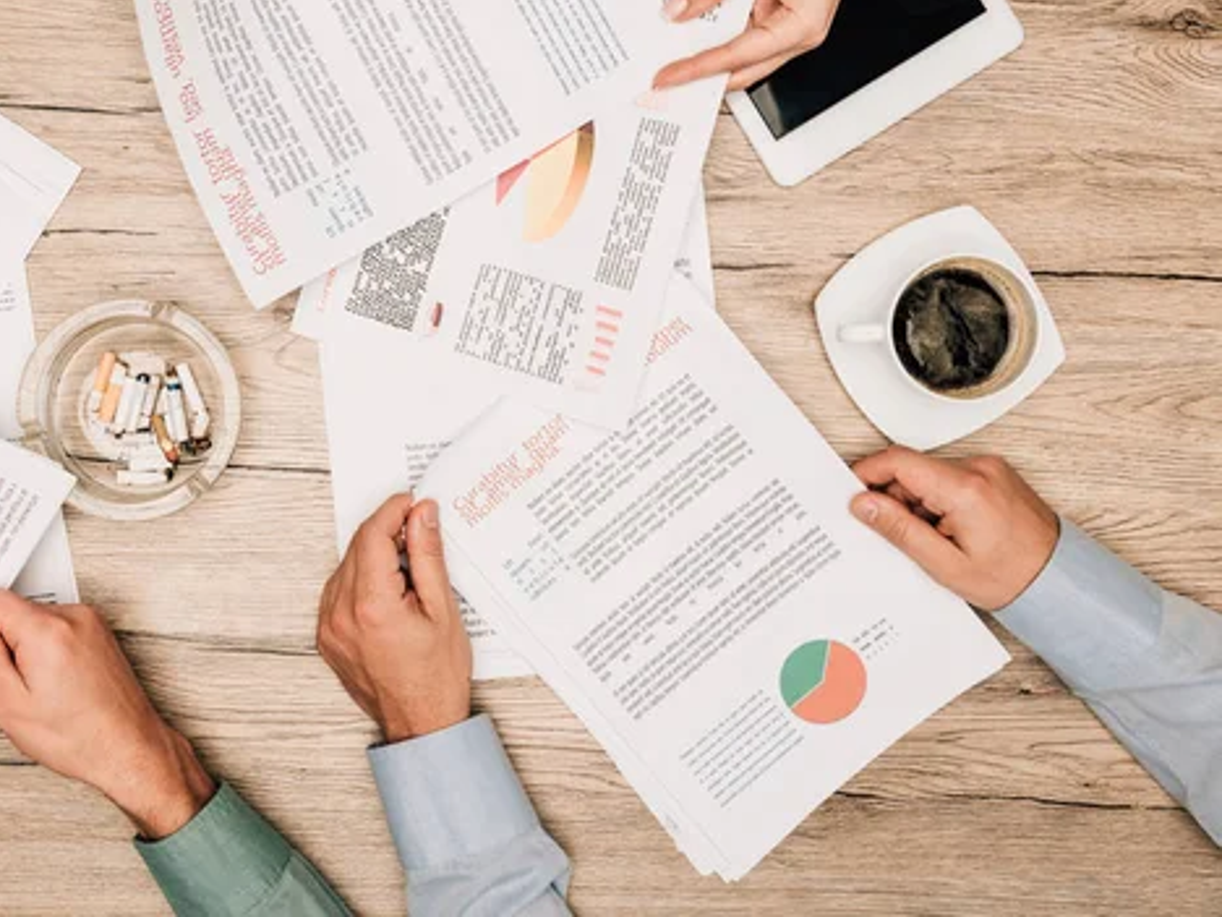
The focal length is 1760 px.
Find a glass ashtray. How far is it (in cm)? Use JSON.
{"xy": [92, 442], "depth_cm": 105.3}
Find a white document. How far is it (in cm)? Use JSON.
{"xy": [706, 591], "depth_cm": 105.2}
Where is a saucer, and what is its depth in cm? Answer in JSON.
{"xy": [878, 361], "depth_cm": 104.3}
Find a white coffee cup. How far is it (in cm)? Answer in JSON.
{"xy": [1011, 312], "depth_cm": 101.1}
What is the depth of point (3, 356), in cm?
104.7
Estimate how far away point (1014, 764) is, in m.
1.074
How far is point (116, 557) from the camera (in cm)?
105.3
